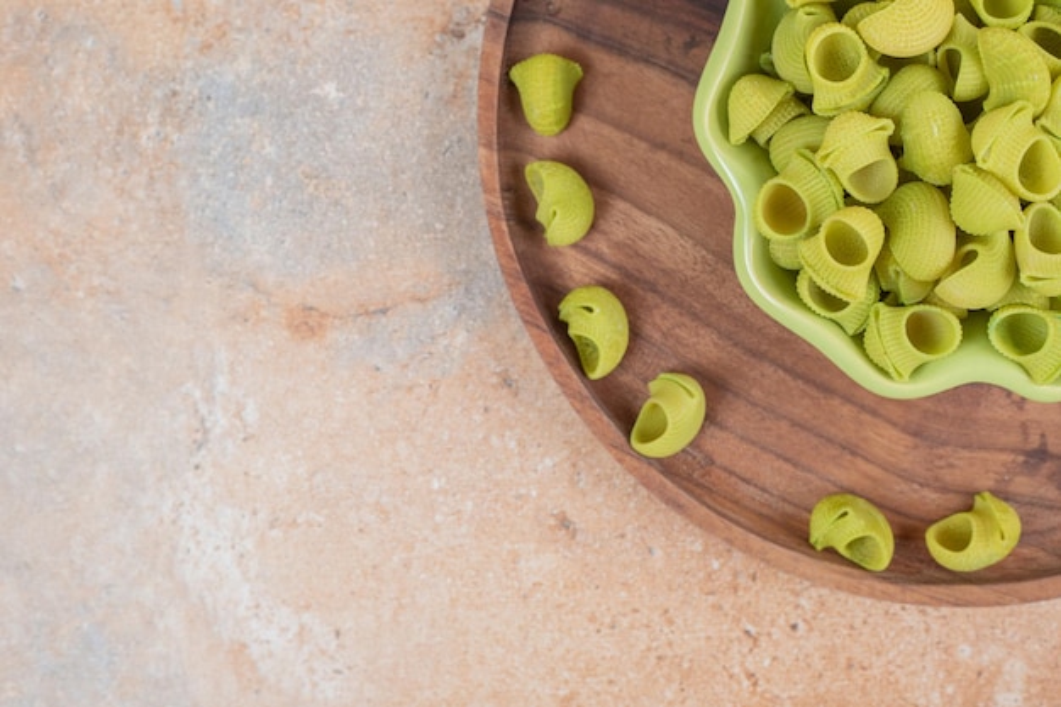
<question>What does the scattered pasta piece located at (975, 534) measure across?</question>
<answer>roughly 16 mm</answer>
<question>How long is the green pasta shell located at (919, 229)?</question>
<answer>roughly 24 mm</answer>
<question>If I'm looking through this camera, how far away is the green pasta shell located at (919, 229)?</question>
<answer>roughly 454 mm</answer>
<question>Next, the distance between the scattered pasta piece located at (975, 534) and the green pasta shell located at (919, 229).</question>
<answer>roughly 100 mm</answer>
